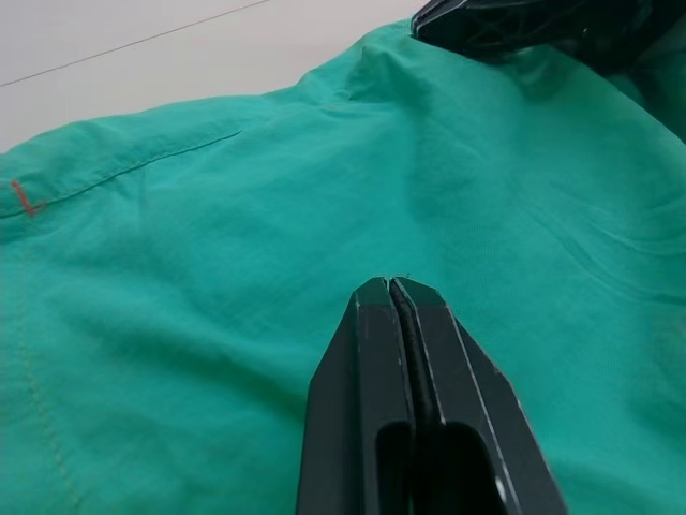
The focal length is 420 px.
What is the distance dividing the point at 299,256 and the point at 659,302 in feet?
0.320

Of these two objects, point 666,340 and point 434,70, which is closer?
point 666,340

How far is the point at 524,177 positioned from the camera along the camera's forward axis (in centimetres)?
13.6

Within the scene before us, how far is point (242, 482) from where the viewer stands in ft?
0.263

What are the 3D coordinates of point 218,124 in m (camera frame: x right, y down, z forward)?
(-0.041, -0.043, 0.140)

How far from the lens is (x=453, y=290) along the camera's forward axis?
111mm

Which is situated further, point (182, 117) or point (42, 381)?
point (182, 117)

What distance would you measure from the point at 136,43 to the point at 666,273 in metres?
0.314

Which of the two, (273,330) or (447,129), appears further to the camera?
(447,129)

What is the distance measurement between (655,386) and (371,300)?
0.076 meters

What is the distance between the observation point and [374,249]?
11.6 centimetres

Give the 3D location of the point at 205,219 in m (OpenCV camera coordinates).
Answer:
(-0.036, -0.009, 0.110)

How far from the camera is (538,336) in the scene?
10.3 centimetres

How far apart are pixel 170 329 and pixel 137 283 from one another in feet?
0.057

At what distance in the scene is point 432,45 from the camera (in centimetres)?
16.3

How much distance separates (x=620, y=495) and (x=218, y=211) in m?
0.109

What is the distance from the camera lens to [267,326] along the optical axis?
97 mm

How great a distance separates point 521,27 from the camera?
16.8cm

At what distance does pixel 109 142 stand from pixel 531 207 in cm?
12.9

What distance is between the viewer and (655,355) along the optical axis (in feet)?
0.339

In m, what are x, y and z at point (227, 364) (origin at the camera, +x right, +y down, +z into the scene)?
(-0.024, 0.023, 0.090)
